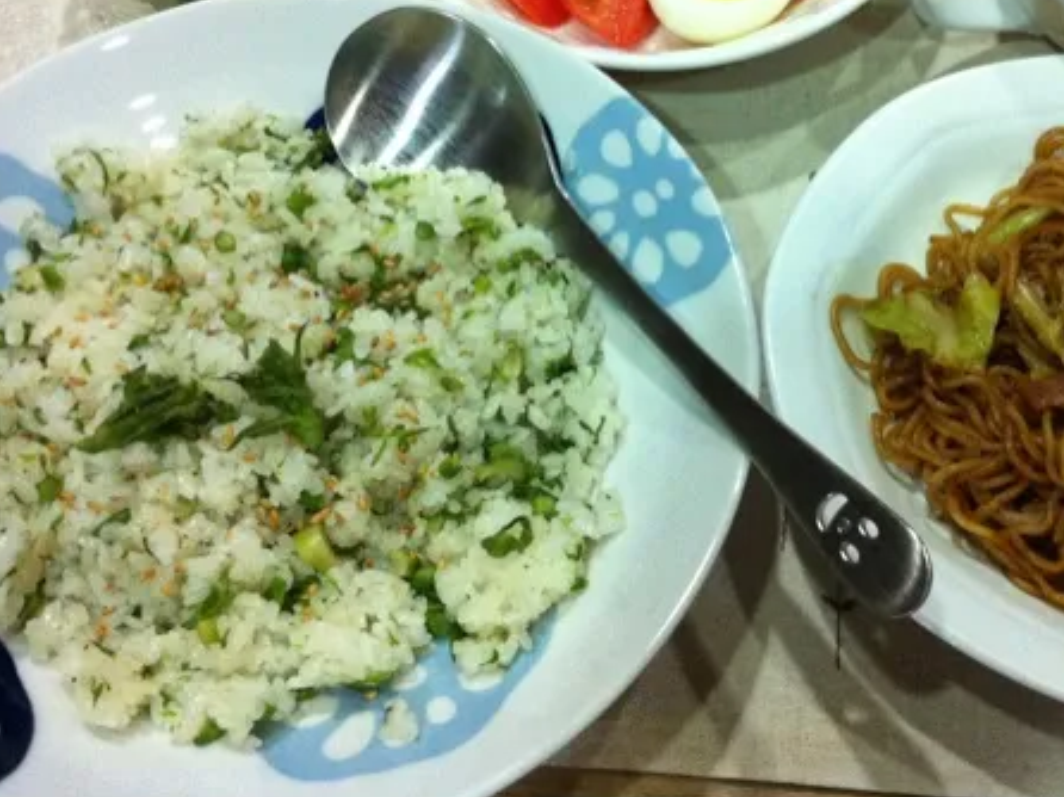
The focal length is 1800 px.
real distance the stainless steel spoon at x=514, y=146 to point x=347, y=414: 7.7 cm.
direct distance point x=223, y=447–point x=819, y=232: 14.2 cm.
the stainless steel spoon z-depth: 43.1 cm.
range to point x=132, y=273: 41.6 cm.
